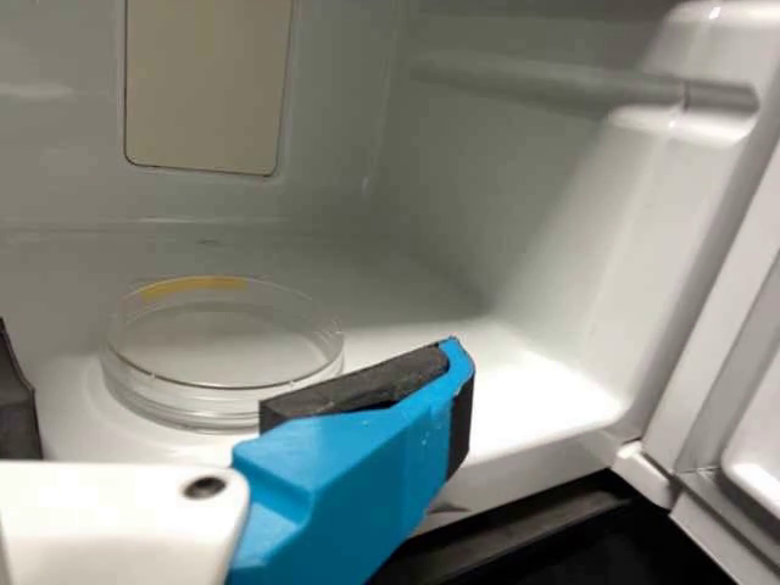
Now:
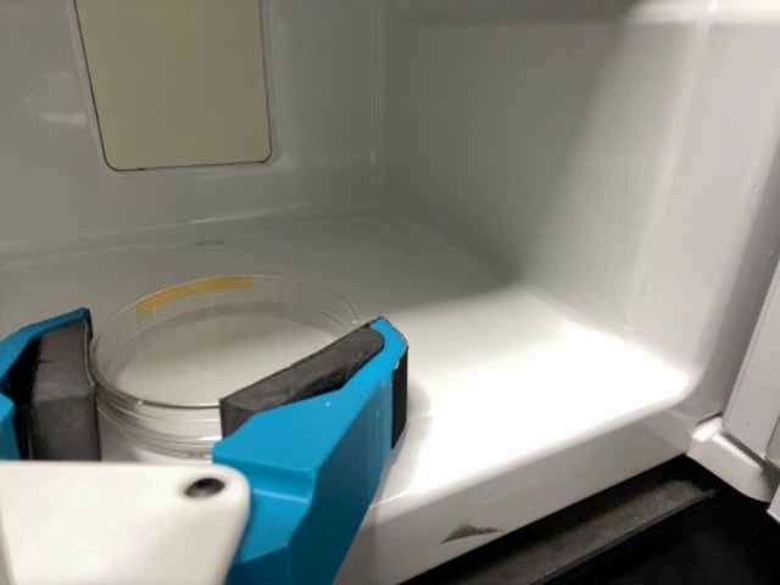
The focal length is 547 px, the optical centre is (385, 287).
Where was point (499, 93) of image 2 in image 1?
[492, 155]
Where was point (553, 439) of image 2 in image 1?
[517, 441]
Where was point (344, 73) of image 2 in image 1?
[351, 111]
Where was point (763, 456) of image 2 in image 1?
[671, 472]
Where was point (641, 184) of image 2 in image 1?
[601, 249]
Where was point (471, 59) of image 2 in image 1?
[470, 123]
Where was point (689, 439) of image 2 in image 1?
[614, 456]
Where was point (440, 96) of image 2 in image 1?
[437, 147]
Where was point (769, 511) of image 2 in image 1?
[671, 515]
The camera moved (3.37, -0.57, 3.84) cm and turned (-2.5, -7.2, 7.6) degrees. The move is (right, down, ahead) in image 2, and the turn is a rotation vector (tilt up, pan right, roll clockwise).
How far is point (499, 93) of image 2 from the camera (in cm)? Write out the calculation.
In image 1: (492, 155)
Lens distortion: small
Without the rotation = (492, 155) rotated by (2.5, 7.2, -7.6) degrees = (546, 107)
Shift in x = 546 − 499 = 47 px
Pixels from centre = 546 − 385 = 161 px
Depth = (focal length × move right − pixels from centre × move ahead) / shift = (547 × 3.37 − 161 × 3.84) / 47 = (1843.39 − 618.24) / 47 = 1225.15 / 47 = 26.1 cm
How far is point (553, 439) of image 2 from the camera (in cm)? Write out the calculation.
In image 1: (517, 441)
Lens distortion: small
Without the rotation = (517, 441) rotated by (2.5, 7.2, -7.6) degrees = (609, 397)
Shift in x = 609 − 553 = 56 px
Pixels from centre = 609 − 385 = 224 px
Depth = (focal length × move right − pixels from centre × move ahead) / shift = (547 × 3.37 − 224 × 3.84) / 56 = (1843.39 − 860.16) / 56 = 983.23 / 56 = 17.6 cm
